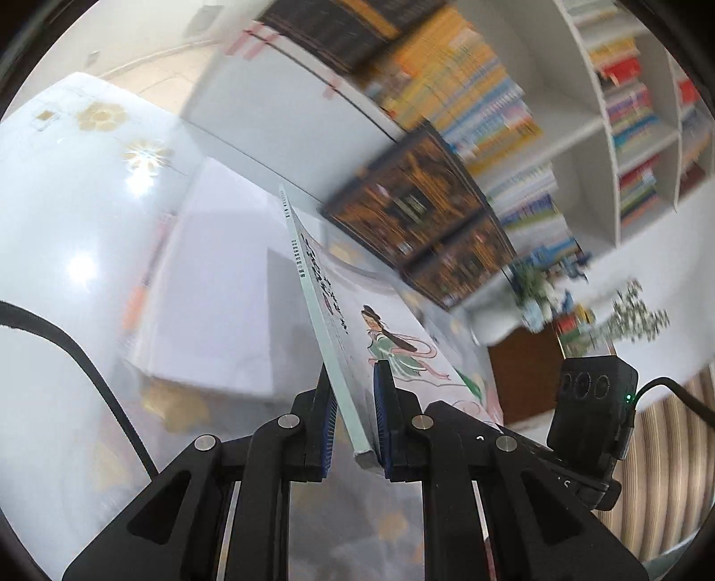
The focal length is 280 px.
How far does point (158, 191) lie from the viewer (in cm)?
23.8

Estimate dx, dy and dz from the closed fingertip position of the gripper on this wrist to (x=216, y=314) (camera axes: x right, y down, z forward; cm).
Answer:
(-10.3, -2.3, 5.7)

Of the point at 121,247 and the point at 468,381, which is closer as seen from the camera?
the point at 121,247

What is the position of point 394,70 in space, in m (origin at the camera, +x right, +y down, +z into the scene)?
(0.063, -0.351, 0.311)

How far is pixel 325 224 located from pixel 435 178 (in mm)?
199

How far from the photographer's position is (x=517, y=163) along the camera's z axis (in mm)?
415

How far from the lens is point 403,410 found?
0.290 feet

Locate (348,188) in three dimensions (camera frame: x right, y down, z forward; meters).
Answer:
(-0.009, -0.179, 0.420)

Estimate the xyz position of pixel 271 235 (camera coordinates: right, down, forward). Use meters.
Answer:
(-0.084, -0.064, 0.267)

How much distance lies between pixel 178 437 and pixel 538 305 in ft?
2.656

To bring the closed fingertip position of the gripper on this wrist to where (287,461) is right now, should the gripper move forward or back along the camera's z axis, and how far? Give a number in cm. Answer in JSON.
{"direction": "back", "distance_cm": 6.5}

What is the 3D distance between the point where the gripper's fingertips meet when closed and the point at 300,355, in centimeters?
11.6

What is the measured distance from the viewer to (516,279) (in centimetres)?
67.8

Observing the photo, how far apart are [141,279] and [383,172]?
0.359m

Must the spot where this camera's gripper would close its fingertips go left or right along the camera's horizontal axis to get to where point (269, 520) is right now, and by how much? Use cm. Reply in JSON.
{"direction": "left", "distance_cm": 1.8}

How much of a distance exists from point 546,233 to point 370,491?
73.1 centimetres

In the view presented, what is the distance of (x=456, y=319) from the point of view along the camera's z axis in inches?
27.98

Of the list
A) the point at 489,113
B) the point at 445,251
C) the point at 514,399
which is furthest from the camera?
the point at 514,399

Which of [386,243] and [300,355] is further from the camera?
[386,243]

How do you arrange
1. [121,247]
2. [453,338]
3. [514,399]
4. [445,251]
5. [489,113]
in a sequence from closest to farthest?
[121,247], [489,113], [445,251], [453,338], [514,399]

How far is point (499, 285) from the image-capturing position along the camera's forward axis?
2.375 ft

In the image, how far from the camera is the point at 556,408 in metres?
0.177

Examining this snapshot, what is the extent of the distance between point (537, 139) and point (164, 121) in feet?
2.153

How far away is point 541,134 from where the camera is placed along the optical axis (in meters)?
0.373

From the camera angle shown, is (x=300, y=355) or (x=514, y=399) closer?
(x=300, y=355)

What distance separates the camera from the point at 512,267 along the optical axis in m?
0.689

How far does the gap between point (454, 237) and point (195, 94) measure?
52.9 cm
